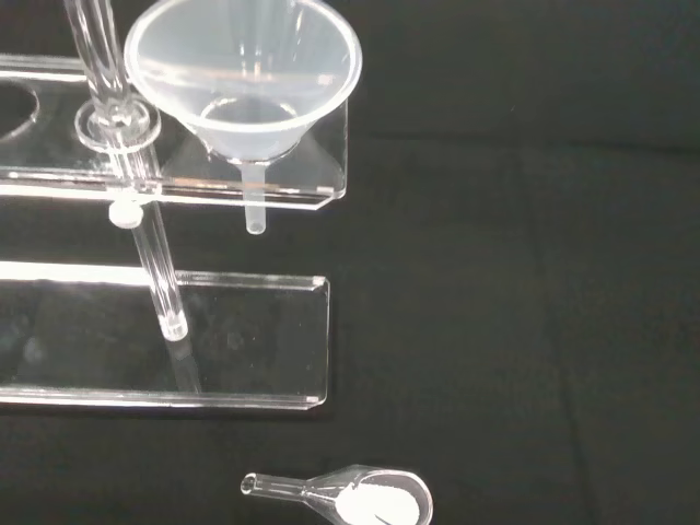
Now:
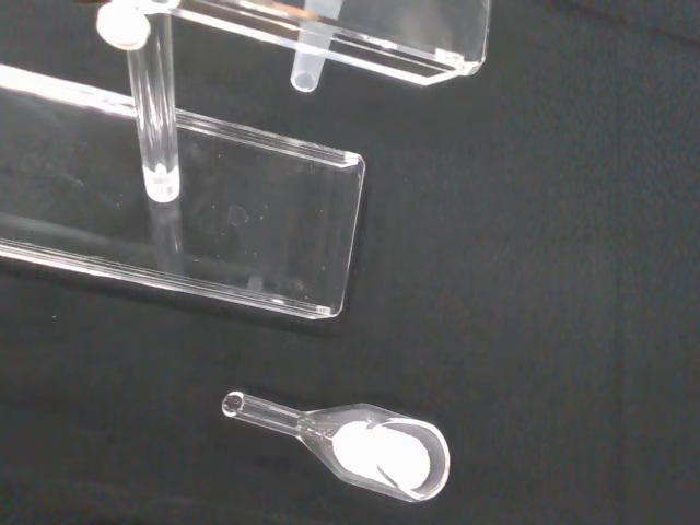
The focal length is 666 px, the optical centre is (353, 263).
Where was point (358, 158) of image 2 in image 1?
[323, 279]
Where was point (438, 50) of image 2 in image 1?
[318, 187]
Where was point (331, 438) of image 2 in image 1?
[334, 498]
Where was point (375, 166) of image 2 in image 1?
[339, 284]
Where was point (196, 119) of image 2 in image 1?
[195, 276]
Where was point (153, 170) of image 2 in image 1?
[165, 316]
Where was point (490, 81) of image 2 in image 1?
[418, 204]
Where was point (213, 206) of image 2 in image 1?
[215, 336]
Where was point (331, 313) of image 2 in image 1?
[319, 400]
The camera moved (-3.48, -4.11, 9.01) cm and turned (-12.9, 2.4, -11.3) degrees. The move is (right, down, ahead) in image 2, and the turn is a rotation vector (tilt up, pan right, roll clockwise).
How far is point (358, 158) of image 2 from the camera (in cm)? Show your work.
Match in image 1: (323, 279)
Lens distortion: small
Without the rotation = (323, 279) rotated by (12.9, -2.4, 11.3) degrees = (307, 119)
Parallax in x = 307 - 358 = -51 px
Pixels from centre = 307 - 353 = -46 px
Depth = (focal length * move right - pixels from centre * move ahead) / parallax = (666 * (-3.48) - (-46) * 9.01) / (-51) = (-2317.68 - (-414.46)) / (-51) = -1903.22 / (-51) = 37.3 cm
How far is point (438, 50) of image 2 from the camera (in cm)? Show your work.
Match in image 1: (318, 187)
Lens distortion: small
Without the rotation = (318, 187) rotated by (12.9, -2.4, 11.3) degrees = (319, 20)
Parallax in x = 319 - 438 = -119 px
Pixels from centre = 319 - 353 = -34 px
Depth = (focal length * move right - pixels from centre * move ahead) / parallax = (666 * (-3.48) - (-34) * 9.01) / (-119) = (-2317.68 - (-306.34)) / (-119) = -2011.34 / (-119) = 16.9 cm
